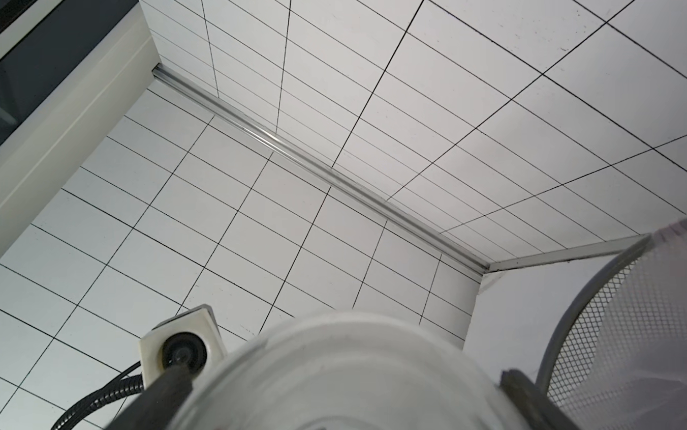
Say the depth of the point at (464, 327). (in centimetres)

86.5 cm

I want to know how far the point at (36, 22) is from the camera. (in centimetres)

149.8 cm

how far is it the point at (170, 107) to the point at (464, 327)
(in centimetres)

87.7 cm

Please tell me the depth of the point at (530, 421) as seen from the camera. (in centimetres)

8.1 cm

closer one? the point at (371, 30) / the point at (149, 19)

the point at (371, 30)

